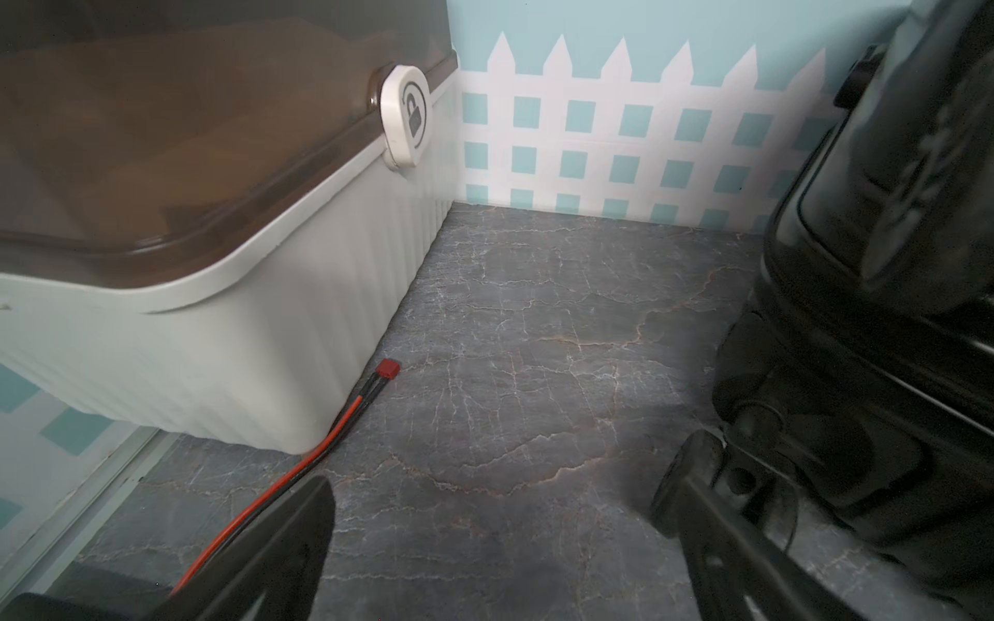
Q: Please report the left/right offset of the wheel at column 699, row 460 from the gripper. I need it in m.
A: Right 0.096 m.
Q: How far must the jaws travel forward to reach the level of the wheel at column 699, row 460? I need it in m.
A: 0.055 m.
